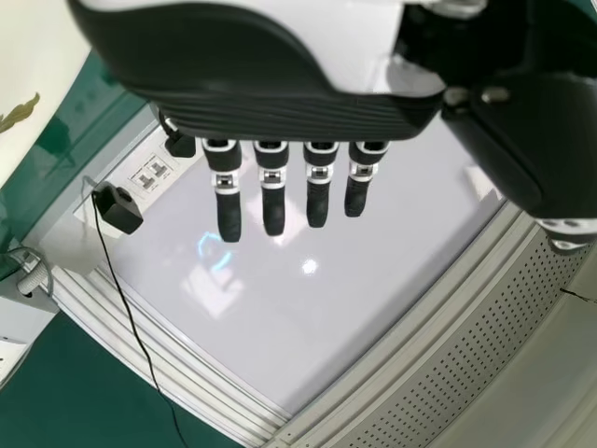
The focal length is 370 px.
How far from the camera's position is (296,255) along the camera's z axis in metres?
0.620

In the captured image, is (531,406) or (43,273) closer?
(43,273)

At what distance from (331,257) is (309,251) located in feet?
0.143

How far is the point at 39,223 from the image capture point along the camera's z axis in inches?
16.74

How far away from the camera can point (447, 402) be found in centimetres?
75.3

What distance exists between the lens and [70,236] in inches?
17.80

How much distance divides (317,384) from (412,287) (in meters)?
0.269

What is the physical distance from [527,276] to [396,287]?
1.129 feet

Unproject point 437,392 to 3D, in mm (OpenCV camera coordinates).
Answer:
(295, 402, 734)

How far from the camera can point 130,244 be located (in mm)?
536

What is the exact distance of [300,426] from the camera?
2.177 feet

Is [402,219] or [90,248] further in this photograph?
[402,219]

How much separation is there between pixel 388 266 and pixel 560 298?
0.553 m

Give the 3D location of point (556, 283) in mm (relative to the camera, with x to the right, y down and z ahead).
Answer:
(643, 177, 796)

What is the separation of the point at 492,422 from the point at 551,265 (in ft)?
1.351

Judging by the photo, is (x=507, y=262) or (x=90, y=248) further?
(x=507, y=262)

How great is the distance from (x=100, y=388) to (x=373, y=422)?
0.555m

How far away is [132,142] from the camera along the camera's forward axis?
17.59 inches

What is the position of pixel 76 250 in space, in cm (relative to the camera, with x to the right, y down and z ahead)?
(-33.4, 5.3, 46.7)

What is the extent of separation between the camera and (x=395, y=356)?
0.681m

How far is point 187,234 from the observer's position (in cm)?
56.1
